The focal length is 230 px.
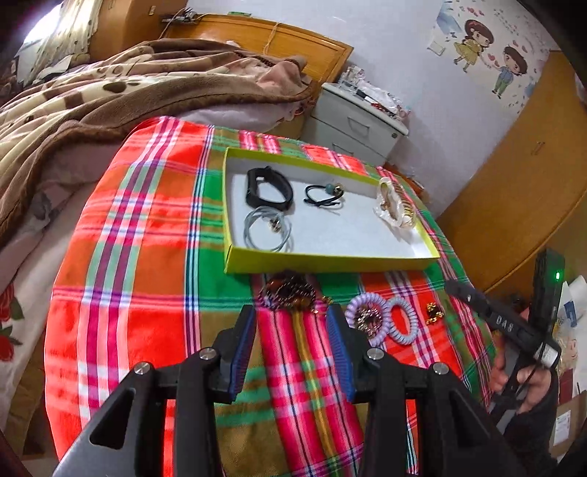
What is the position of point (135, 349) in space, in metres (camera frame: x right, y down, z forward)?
(-0.100, 0.063, 0.111)

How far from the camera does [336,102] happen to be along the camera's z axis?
0.750 meters

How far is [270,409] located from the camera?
12.4 cm

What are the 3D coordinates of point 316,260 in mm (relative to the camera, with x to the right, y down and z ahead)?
(21, 6, 184)

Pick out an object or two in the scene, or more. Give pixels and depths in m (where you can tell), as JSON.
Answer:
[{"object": "wooden wardrobe", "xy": [514, 176]}, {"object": "brown blanket", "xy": [128, 95], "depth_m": 0.270}, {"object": "bead", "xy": [323, 195], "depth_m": 0.293}, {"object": "black band", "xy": [268, 189]}, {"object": "green-edged box lid", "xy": [330, 262], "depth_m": 0.193}]

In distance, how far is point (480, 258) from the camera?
833mm

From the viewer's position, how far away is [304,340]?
0.543ft

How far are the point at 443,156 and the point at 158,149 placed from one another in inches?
57.44

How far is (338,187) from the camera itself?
29.4 centimetres

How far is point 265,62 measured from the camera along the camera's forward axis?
759mm

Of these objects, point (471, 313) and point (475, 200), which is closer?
point (471, 313)

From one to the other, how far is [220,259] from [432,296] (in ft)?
0.880

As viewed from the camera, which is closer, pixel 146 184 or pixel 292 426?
pixel 292 426

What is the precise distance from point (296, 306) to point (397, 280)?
0.147m

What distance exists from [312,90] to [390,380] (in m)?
0.968

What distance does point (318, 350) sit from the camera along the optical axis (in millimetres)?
164

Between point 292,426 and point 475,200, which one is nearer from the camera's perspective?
point 292,426

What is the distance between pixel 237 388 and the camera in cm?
6.9
